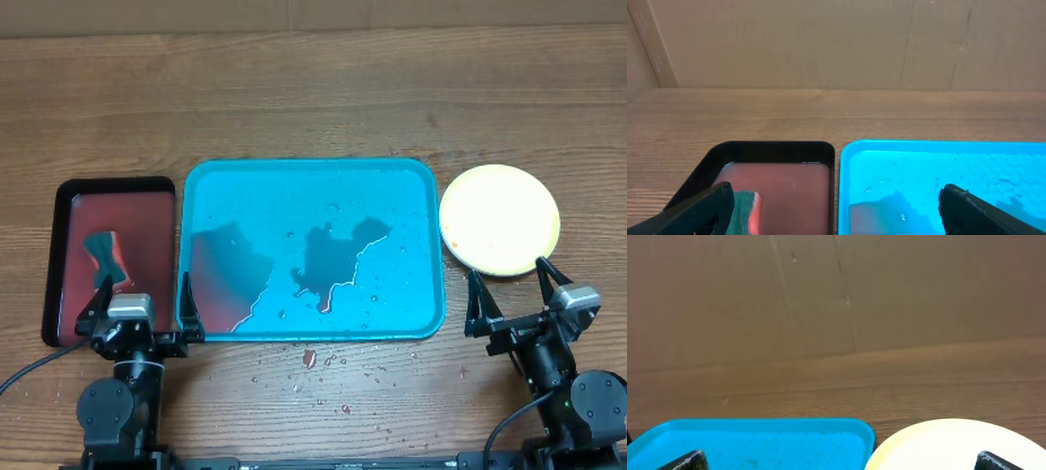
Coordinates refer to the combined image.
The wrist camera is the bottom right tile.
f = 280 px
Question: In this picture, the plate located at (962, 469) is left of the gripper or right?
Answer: Right.

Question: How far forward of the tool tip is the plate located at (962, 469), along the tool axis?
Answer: Approx. 146 millimetres.

